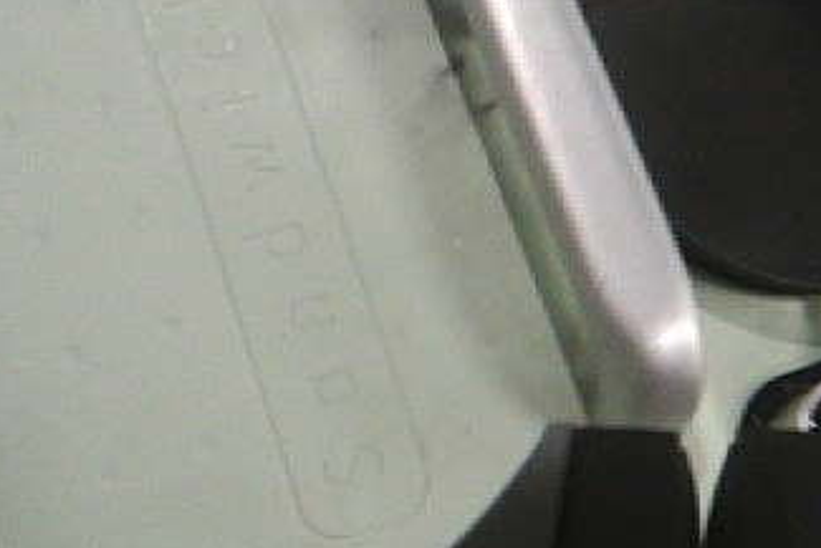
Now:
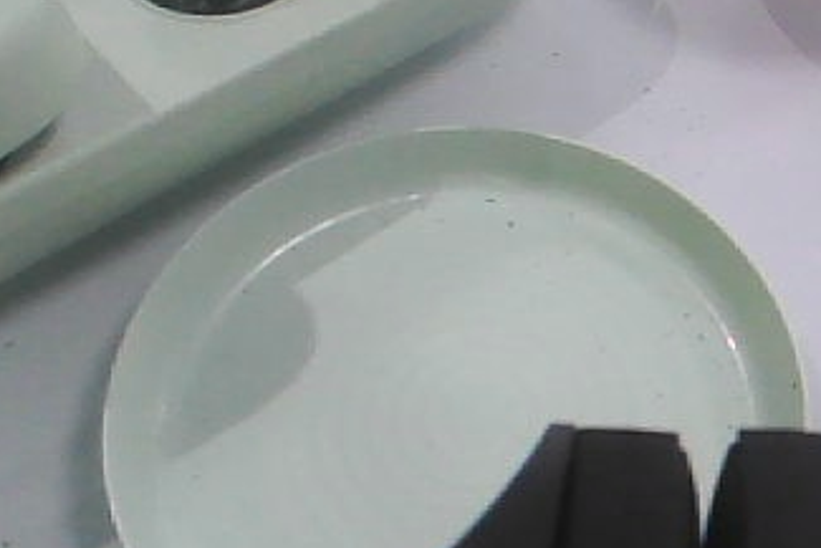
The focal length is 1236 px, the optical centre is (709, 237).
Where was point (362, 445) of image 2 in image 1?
out of view
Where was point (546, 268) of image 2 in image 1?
out of view
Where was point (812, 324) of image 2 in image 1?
out of view
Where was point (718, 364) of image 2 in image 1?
out of view
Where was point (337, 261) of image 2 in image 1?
out of view
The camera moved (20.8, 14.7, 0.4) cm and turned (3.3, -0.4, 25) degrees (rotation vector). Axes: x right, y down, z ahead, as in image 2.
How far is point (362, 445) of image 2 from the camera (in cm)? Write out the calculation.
Match in image 1: out of view, so can't triangulate
Estimated depth ≈ 34.1 cm
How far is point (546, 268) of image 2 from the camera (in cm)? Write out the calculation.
Match in image 1: out of view, so can't triangulate
Estimated depth ≈ 38.5 cm
